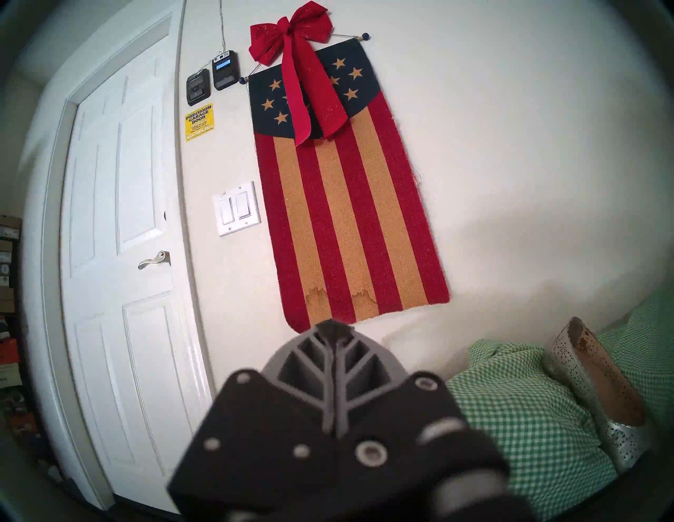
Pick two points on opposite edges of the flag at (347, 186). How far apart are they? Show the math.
Real size ~ 34.0 cm
Edge pixels: (266, 211), (410, 167)
Size in the image = sqrt((410 - 266)**2 + (211 - 167)**2) = 151 px
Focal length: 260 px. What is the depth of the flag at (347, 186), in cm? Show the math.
Distance from the camera = focal length * real size / size in the image = 260 * 34.0 / 151 = 58.5 cm
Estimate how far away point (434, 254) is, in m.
0.515
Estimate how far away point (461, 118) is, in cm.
54.4
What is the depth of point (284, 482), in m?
0.044
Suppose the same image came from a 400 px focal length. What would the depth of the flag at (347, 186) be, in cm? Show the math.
Distance from the camera = focal length * real size / size in the image = 400 * 34.0 / 151 = 90.1 cm
